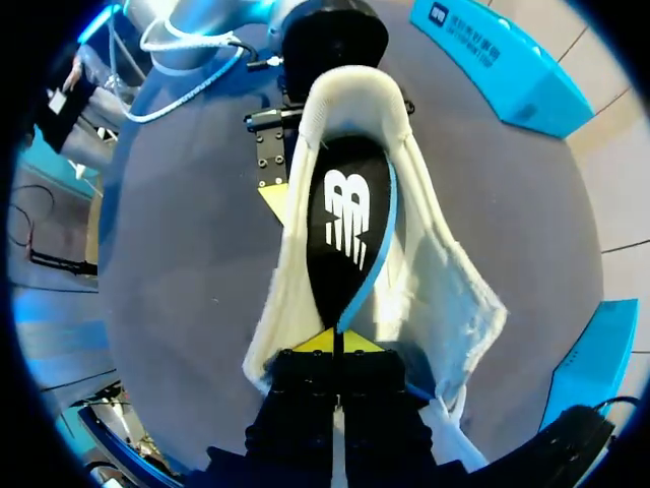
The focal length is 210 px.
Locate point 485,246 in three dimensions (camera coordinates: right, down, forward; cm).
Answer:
(15.0, -0.4, 18.3)

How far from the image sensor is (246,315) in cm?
16.3

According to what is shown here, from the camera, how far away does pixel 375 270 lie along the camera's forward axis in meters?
0.104

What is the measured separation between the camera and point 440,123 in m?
0.202

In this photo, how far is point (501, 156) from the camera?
0.203 m

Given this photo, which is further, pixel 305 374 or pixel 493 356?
pixel 493 356

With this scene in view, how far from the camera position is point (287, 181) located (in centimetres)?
13.0

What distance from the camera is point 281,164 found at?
0.130m

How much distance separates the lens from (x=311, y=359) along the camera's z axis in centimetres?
8.3

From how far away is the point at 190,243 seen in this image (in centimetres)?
16.9

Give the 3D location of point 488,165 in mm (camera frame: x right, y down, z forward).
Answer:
(179, -102, 198)

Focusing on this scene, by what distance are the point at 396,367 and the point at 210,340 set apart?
0.546ft

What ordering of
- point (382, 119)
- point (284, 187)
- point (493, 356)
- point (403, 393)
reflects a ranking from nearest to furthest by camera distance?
point (403, 393) → point (382, 119) → point (284, 187) → point (493, 356)

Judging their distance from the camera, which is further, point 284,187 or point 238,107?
point 238,107

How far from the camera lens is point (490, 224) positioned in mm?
187

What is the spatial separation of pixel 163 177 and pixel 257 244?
0.160 meters

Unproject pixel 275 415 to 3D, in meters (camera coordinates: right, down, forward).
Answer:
(-0.022, 0.056, 0.054)

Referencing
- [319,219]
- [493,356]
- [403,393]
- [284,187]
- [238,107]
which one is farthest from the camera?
[238,107]

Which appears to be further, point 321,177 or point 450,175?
point 450,175

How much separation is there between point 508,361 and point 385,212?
23.9 centimetres

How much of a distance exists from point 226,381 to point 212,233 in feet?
0.460
